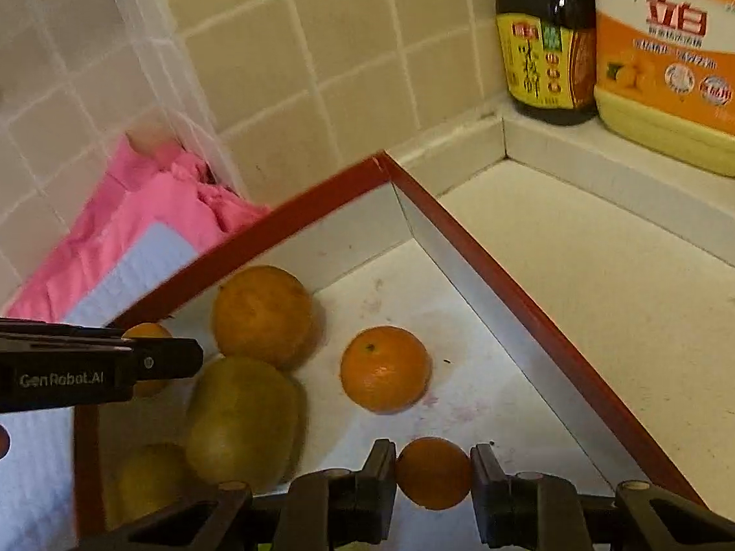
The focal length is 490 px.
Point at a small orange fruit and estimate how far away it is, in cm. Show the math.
Position in the image: (386, 368)
Endpoints: (345, 349), (425, 389)
Size in pixels = sqrt((425 - 345)^2 + (389 - 349)^2) = 89 px
Physical size ≈ 4.1 cm
Distance = focal length * physical size / size in pixels = 490 * 4.1 / 89 = 22.6 cm
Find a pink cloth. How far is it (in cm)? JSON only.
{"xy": [164, 186], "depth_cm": 34.7}
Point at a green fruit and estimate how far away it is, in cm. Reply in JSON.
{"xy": [243, 411], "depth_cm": 20.2}
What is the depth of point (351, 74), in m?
0.308
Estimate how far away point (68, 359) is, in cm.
12.3
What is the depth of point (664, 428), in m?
0.250
